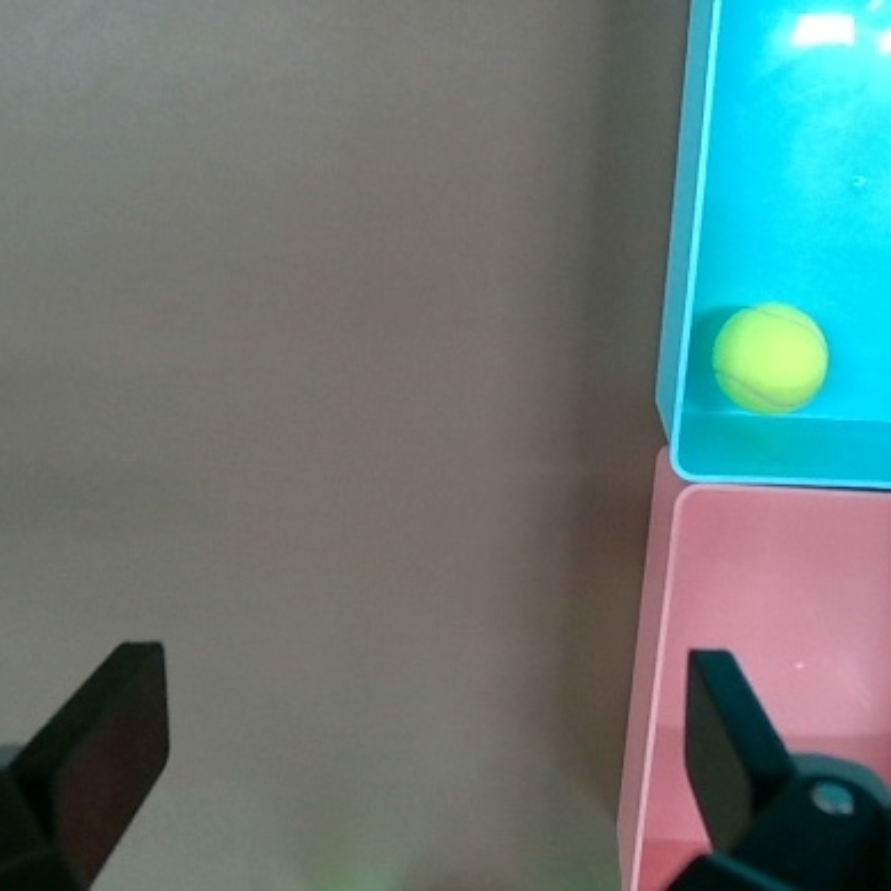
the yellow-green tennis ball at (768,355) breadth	64 millimetres.
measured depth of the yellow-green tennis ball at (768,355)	501 millimetres.
